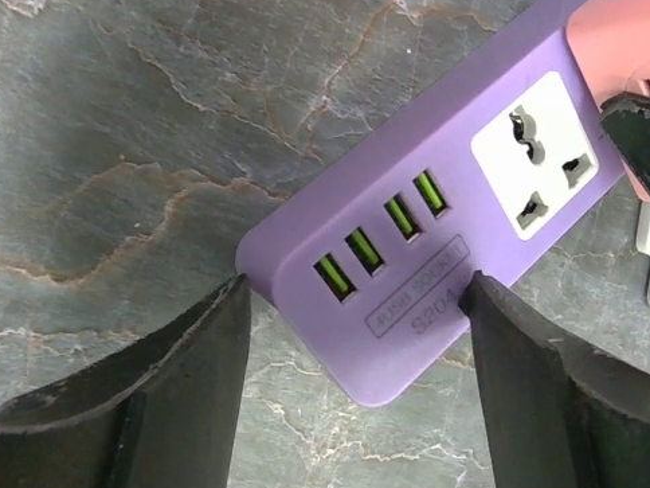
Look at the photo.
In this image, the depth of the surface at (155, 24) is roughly 13.5 centimeters.
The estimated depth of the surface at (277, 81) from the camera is 15.0 centimeters.
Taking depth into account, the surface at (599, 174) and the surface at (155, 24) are 12.4 centimeters apart.
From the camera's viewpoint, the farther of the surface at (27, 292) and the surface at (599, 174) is the surface at (599, 174).
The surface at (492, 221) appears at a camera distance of 14.8 centimeters.
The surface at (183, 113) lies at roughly 14.2 centimeters from the camera.
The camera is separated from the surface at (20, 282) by 13.7 centimeters.
